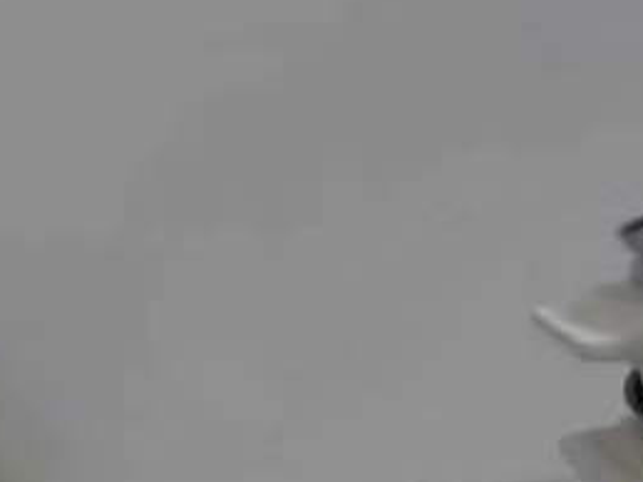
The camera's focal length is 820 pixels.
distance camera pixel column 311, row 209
approx. 65.6 cm
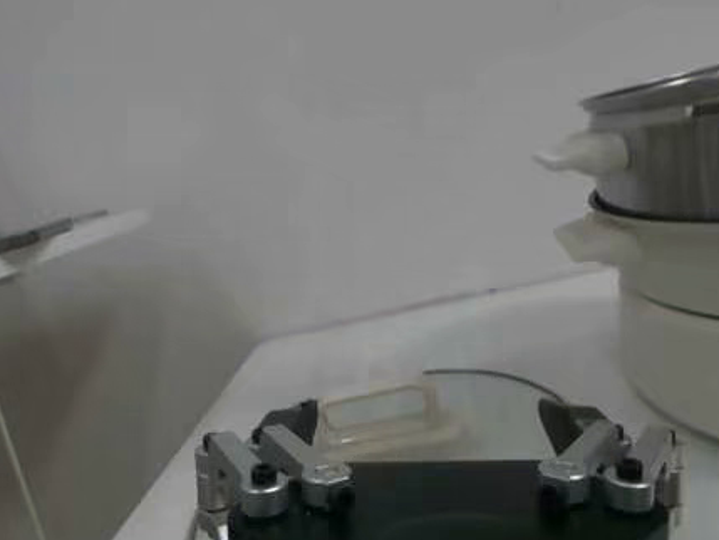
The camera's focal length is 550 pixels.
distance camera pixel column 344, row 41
approx. 67.1 cm
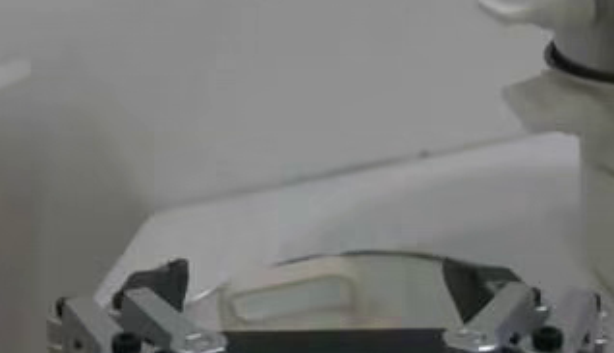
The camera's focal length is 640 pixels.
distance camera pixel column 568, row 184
approx. 57.2 cm
